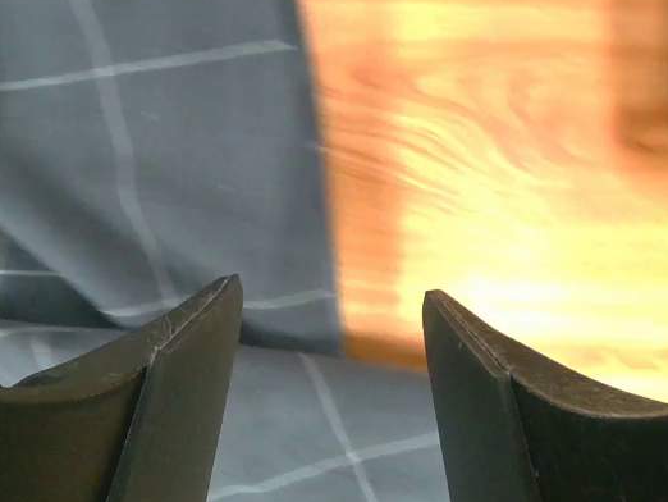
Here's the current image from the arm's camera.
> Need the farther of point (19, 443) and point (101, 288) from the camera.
Point (101, 288) is further.
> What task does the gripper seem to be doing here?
Handling or folding cloth
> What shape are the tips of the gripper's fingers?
They are wedge-shaped, narrowing to blunt, rounded ends.
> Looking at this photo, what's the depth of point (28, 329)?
Around 19.8 cm.
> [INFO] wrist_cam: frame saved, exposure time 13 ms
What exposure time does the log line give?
13 ms
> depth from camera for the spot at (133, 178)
Close to 19.7 cm.
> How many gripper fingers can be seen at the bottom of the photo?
Two
